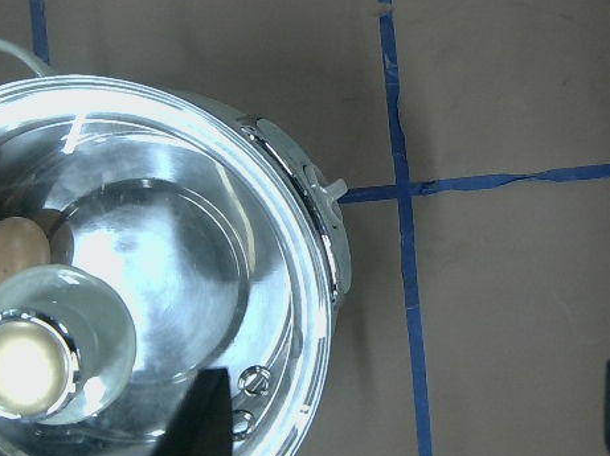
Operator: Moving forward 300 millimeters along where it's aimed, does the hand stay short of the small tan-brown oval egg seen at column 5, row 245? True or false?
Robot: false
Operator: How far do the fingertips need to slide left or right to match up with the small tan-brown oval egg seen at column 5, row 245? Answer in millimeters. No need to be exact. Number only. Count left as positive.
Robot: +220
